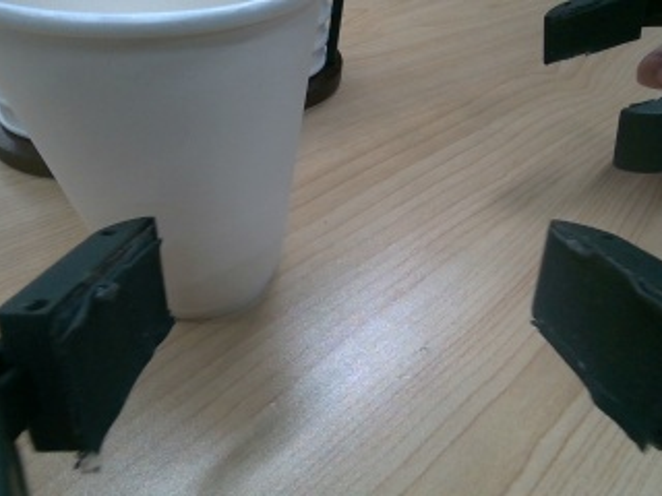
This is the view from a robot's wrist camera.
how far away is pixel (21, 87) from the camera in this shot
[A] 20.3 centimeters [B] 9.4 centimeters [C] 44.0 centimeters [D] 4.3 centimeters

B

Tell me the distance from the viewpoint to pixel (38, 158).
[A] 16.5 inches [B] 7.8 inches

B

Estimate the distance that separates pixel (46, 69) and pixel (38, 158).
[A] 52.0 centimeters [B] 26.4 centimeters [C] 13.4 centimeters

C

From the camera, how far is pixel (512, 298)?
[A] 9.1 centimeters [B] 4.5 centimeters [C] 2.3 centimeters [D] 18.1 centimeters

D

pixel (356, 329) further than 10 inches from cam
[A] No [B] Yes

A

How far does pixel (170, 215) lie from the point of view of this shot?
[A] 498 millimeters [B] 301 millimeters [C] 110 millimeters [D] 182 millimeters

C

